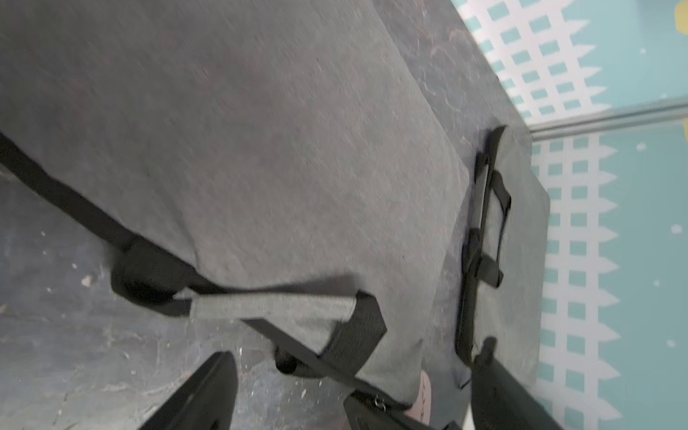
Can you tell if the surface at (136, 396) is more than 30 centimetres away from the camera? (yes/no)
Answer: No
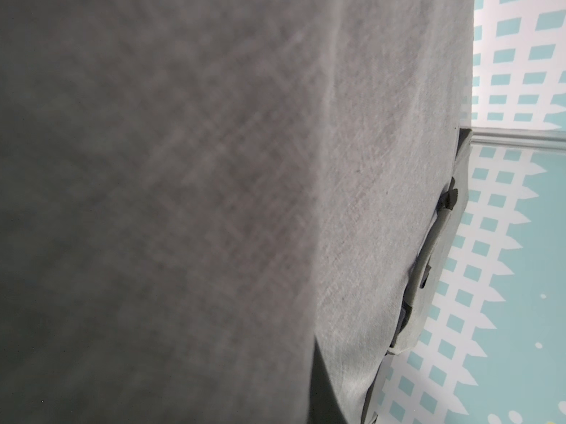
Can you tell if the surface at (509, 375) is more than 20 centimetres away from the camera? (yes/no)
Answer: Yes
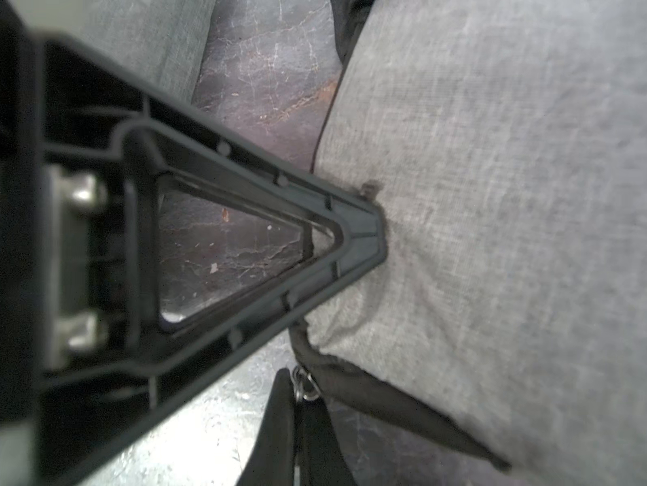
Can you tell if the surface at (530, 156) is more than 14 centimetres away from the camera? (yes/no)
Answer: No
